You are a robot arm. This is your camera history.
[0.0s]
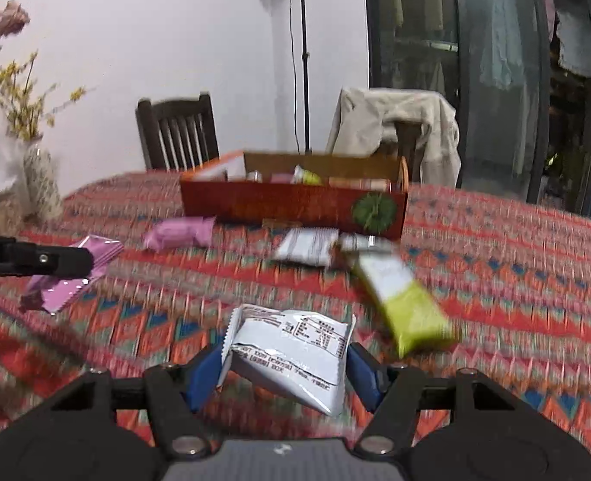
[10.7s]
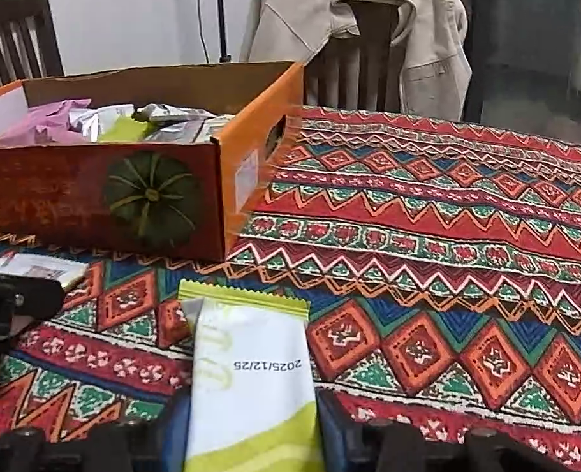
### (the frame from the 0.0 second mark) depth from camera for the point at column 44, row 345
22.6 centimeters

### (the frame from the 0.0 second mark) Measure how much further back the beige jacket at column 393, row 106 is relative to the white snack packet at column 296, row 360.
106.9 centimeters

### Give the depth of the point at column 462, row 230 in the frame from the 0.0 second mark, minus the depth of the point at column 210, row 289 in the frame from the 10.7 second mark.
26.5 centimeters

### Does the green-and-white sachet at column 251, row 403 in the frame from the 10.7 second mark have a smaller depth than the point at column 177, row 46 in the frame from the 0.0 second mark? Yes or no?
Yes

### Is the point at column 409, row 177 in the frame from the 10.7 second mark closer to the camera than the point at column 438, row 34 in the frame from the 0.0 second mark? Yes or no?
Yes

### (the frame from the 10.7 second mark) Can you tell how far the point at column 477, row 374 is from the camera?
18.4 centimeters

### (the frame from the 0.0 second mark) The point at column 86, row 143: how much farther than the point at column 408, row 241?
34.4 centimeters

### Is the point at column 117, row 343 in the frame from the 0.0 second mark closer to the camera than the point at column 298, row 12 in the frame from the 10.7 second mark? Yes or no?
Yes

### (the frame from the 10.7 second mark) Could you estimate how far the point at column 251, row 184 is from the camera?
29.7 centimeters

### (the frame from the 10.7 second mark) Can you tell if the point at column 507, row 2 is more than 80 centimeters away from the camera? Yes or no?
Yes

